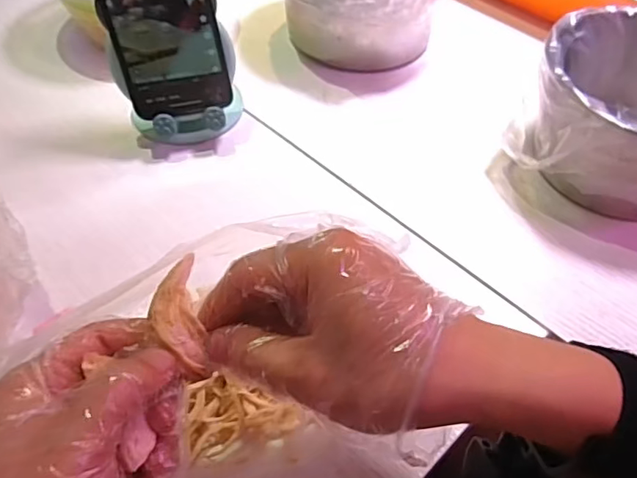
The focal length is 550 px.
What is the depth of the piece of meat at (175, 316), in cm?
25.2
